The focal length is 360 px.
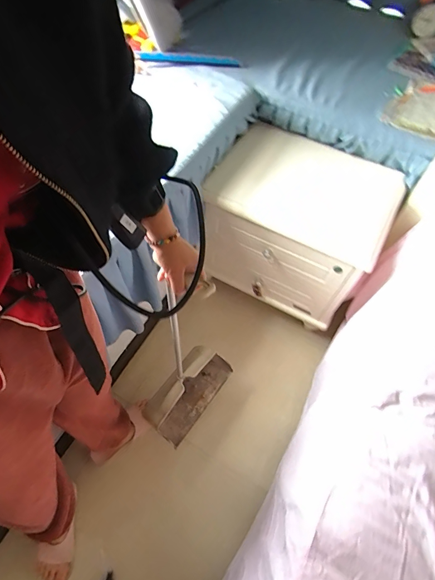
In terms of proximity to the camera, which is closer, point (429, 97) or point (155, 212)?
point (155, 212)

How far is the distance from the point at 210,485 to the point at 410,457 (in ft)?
2.219

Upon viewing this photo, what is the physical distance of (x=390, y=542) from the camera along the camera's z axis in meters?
0.584

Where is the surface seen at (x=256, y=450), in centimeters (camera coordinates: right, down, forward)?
(12.3, 51.7, 113.1)

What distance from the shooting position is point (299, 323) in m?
1.333

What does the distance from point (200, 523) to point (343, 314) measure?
0.809m

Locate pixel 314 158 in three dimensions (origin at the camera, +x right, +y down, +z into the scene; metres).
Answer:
(0.300, -0.408, 1.180)

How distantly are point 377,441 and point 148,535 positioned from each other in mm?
795

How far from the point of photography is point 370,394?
76.5 centimetres

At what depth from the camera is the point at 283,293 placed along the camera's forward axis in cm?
122.2

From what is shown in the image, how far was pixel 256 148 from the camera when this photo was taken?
4.024 feet

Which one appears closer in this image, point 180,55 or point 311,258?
point 311,258

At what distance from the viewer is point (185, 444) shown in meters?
1.184

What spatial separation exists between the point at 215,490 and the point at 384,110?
1211mm

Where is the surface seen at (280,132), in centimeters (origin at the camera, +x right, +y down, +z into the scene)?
(19.7, -49.6, 119.0)

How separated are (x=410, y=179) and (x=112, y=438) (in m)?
1.104

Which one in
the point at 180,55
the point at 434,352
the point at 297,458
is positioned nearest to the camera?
the point at 434,352

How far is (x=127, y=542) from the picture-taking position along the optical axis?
41.09 inches

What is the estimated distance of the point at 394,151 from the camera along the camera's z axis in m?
1.066

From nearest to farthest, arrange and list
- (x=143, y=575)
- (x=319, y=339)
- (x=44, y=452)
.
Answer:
1. (x=44, y=452)
2. (x=143, y=575)
3. (x=319, y=339)

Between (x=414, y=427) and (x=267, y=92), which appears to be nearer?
(x=414, y=427)

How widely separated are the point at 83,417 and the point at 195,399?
0.368 m

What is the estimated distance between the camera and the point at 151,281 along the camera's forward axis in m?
0.931
